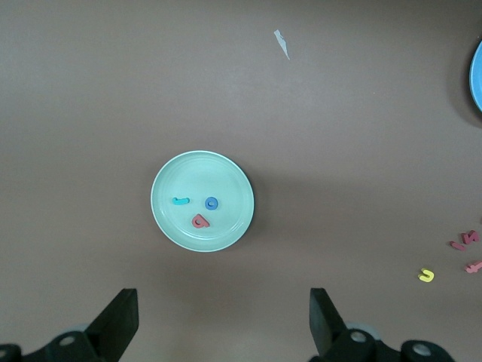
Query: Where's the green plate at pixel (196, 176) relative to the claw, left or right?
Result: left
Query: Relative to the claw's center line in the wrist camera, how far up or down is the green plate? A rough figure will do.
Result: 4 centimetres up
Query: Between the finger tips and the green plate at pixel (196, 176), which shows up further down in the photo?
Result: the finger tips
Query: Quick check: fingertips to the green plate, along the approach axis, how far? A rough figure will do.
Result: ~40 centimetres
